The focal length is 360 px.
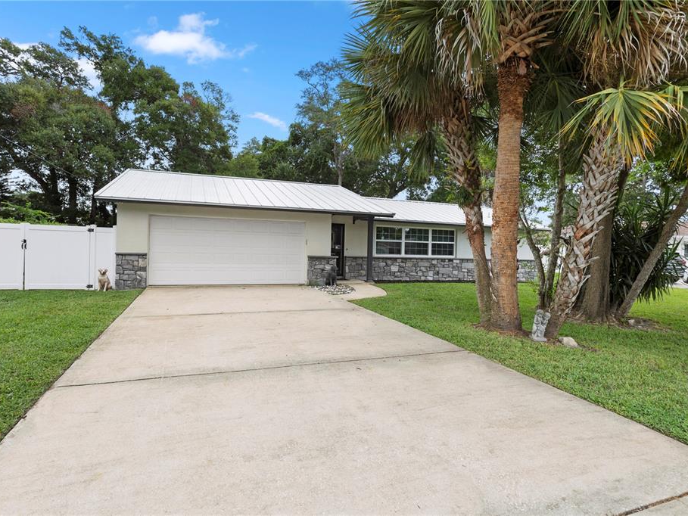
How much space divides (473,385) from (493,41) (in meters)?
3.98

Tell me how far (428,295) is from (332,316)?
441cm

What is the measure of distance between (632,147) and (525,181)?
12.5 feet

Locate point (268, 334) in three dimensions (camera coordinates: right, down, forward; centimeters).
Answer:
(-114, 114, 540)

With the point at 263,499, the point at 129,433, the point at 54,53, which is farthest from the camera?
the point at 54,53

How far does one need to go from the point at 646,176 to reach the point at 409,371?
905cm

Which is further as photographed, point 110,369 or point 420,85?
point 420,85

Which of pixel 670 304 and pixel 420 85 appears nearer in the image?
pixel 420 85

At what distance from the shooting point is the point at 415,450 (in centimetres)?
245

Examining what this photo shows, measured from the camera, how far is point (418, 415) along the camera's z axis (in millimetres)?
2941

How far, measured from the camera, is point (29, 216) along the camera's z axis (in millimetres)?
14375

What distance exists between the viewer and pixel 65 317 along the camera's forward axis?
19.2 feet

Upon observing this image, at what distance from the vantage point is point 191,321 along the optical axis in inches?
239

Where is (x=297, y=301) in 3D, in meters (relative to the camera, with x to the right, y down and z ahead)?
(-1.10, 1.01, 8.34)

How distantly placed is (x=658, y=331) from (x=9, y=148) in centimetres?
2526

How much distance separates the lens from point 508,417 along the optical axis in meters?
2.97

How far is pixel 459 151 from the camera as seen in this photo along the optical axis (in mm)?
6253

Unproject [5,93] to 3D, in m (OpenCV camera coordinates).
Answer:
(-15.52, -7.54, 15.95)

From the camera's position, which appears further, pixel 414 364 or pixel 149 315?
pixel 149 315

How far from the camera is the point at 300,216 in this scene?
11217mm

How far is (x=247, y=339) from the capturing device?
5.07 meters

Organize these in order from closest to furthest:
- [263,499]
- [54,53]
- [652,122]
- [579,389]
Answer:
[263,499]
[579,389]
[652,122]
[54,53]

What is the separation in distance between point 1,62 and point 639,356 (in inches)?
1109
